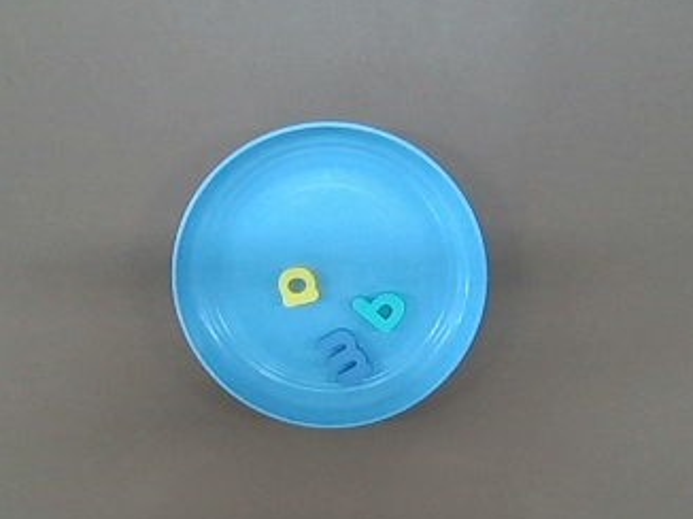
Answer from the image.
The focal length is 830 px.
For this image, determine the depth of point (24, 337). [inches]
21.6 inches from the camera.
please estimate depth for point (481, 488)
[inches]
22.5 inches.
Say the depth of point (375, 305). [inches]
I'd say 21.0 inches.
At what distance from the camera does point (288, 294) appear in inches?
Point (288, 294) sits about 21.0 inches away.
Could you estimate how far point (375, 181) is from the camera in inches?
It's 20.6 inches away.
